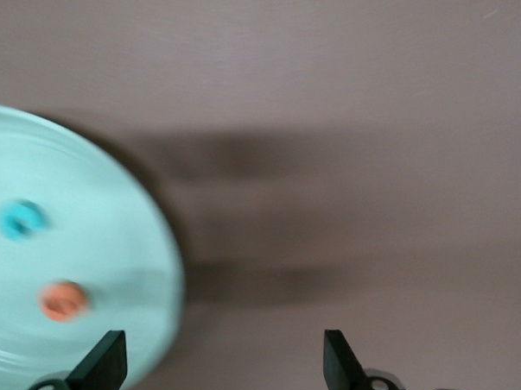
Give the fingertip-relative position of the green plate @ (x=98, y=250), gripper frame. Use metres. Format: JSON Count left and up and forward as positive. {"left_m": 0.081, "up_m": 0.034, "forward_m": 0.044}
